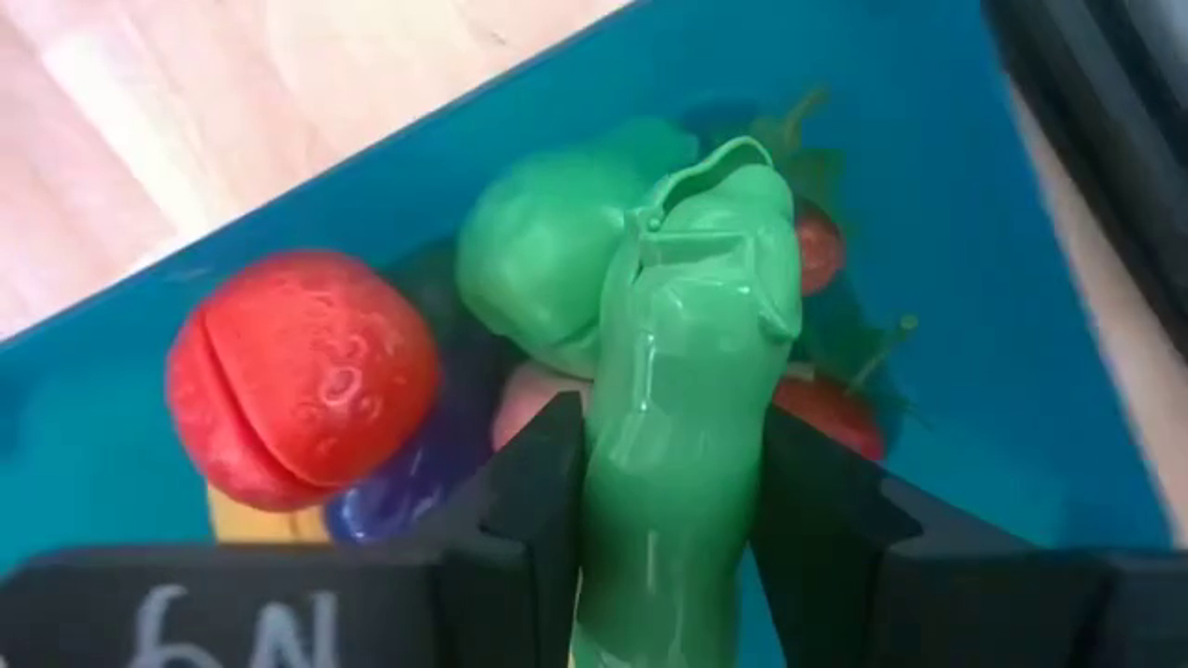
the red strawberry camera distance: 4 inches
